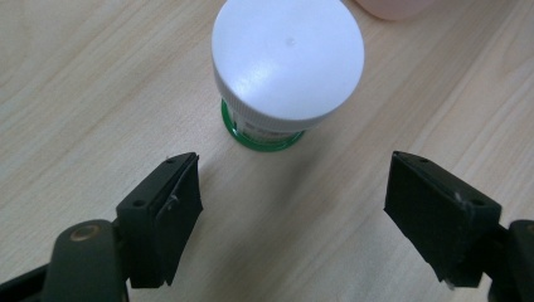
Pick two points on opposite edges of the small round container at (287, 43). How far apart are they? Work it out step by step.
True size ≈ 3.8 cm
Opposite edges: (215, 75), (359, 75)
Apparent size = 359 − 215 = 144 px
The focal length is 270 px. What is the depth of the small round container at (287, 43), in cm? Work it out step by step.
Distance from the camera = focal length × true size ÷ apparent size = 270 × 3.8 ÷ 144 = 7.1 cm
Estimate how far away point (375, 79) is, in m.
0.13
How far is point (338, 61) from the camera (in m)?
0.07
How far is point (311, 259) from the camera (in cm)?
11.8
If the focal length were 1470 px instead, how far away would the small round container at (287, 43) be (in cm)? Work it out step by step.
Distance from the camera = focal length × true size ÷ apparent size = 1470 × 3.8 ÷ 144 = 38.8 cm
